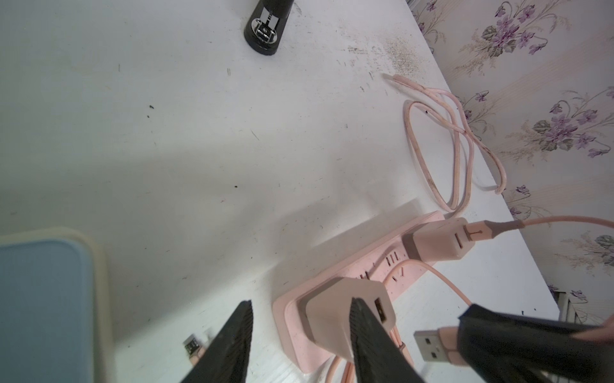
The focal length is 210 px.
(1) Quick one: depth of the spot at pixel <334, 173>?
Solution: about 23.2 centimetres
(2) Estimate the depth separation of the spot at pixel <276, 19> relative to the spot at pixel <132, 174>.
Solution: about 6.7 centimetres
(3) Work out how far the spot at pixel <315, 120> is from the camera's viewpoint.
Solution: about 24.1 centimetres
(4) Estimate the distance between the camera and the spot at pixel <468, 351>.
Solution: about 9.0 centimetres
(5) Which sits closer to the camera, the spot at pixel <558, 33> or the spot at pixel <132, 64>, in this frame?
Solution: the spot at pixel <132, 64>
